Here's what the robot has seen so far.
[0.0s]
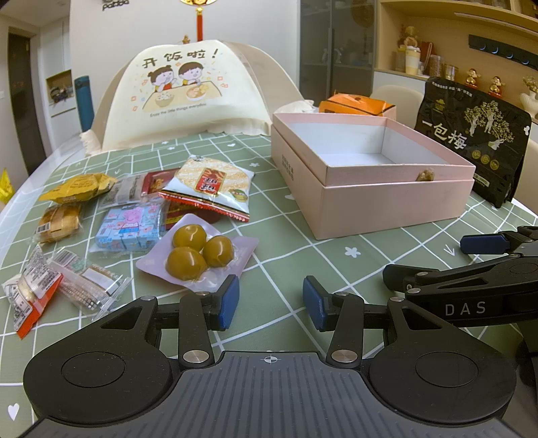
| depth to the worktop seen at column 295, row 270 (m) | 0.182 |
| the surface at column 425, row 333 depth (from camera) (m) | 0.062 |
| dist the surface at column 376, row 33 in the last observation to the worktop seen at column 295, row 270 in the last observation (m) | 1.559 |
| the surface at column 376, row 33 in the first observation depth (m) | 1.066 |
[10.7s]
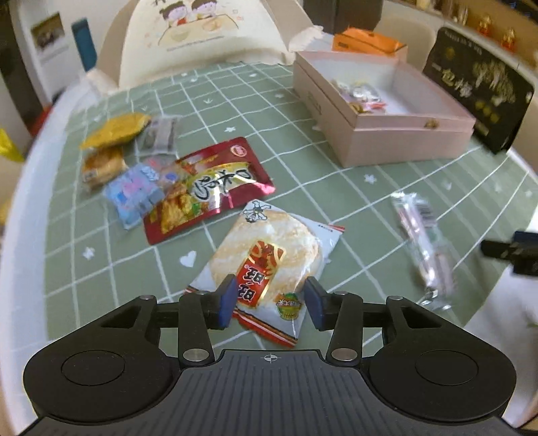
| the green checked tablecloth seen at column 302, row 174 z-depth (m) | 0.247 |
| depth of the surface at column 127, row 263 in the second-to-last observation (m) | 0.183 |
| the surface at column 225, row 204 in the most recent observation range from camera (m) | 0.214 |
